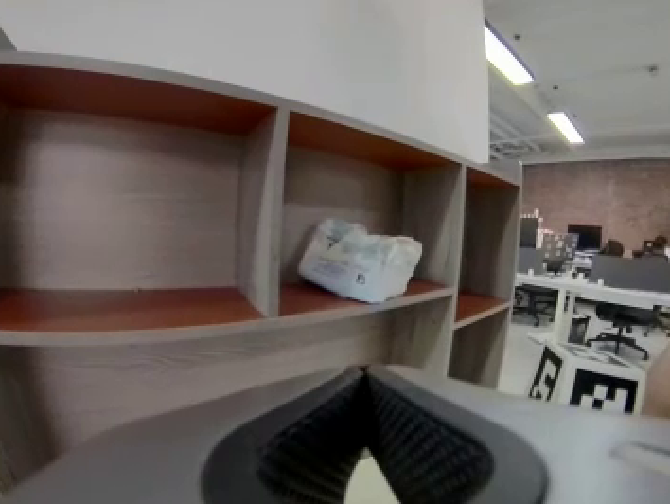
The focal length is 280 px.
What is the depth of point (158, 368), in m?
0.302
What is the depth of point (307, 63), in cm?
39.1
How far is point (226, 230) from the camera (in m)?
0.349
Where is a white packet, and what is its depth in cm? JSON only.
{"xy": [360, 258], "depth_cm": 35.0}
